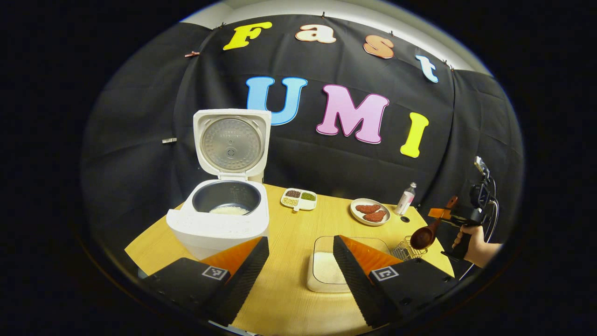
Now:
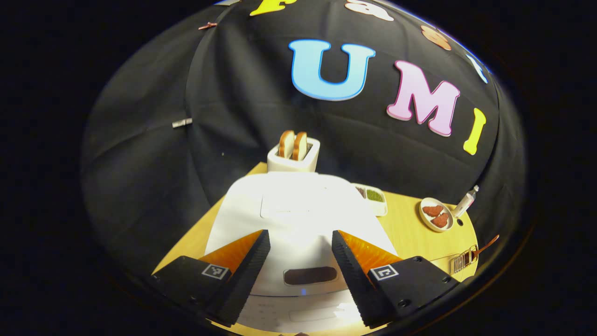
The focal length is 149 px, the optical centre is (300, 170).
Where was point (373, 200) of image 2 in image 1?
[305, 199]
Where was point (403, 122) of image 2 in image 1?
[332, 136]
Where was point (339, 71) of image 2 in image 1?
[279, 102]
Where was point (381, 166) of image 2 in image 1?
[317, 174]
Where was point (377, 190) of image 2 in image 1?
[311, 193]
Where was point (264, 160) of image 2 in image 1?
hidden
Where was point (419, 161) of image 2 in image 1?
[352, 167]
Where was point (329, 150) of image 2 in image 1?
[275, 164]
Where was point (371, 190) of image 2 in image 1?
[306, 193]
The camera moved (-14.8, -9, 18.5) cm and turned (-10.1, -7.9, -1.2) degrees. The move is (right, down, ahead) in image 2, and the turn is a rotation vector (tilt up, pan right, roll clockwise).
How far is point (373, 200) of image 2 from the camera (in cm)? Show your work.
In image 1: (305, 199)
Lens distortion: too large to triangulate
Estimated depth ≈ 48.4 cm
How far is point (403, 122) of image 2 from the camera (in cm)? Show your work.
In image 1: (332, 136)
Lens distortion: too large to triangulate
Estimated depth ≈ 44.5 cm
